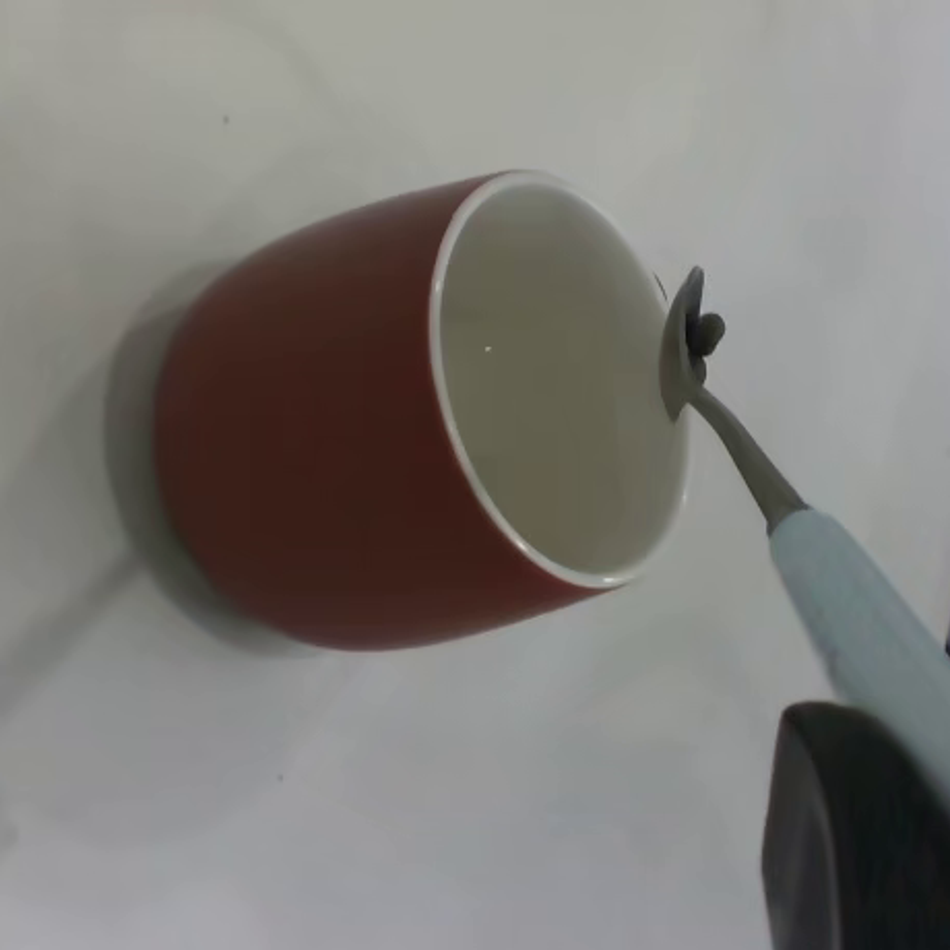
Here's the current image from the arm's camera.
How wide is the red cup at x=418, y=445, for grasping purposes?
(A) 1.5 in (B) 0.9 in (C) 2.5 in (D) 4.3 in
(D)

